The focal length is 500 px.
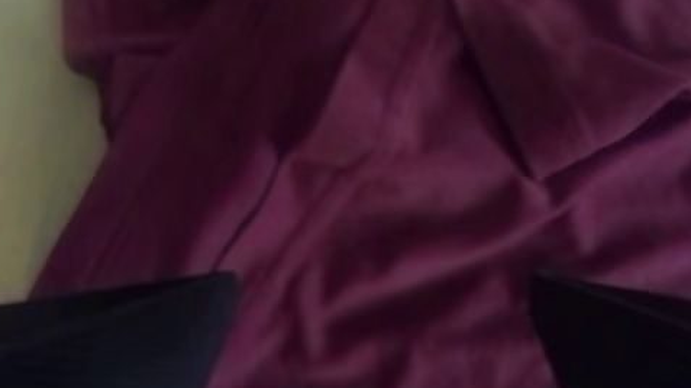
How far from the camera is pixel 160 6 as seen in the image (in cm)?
19.0

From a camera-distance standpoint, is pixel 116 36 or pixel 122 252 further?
pixel 116 36

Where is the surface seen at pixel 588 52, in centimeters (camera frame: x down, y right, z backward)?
(-4.5, 7.8, -14.2)

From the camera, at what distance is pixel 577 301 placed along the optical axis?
86 mm

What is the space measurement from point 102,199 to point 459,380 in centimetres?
14.1

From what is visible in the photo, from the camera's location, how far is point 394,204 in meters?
0.17

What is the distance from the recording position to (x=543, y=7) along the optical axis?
0.525 ft

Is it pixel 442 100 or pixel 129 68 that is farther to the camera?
pixel 129 68

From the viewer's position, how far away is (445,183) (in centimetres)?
16.0

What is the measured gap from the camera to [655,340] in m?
0.06

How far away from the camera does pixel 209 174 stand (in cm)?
16.1

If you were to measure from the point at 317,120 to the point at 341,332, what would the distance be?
0.239ft

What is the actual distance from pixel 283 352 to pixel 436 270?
6.1cm

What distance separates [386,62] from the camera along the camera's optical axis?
0.500 feet

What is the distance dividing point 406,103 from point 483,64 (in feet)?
0.09

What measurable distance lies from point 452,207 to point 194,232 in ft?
0.28

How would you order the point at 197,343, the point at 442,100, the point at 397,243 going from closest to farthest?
the point at 197,343, the point at 442,100, the point at 397,243

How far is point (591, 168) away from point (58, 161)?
0.21 metres

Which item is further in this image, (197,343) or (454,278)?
(454,278)

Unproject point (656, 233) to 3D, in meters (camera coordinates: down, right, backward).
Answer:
(0.017, 0.115, -0.160)

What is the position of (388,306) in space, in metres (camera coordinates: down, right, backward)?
(0.039, 0.015, -0.171)

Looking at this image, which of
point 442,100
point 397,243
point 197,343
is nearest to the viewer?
point 197,343

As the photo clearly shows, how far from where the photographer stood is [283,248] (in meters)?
0.17
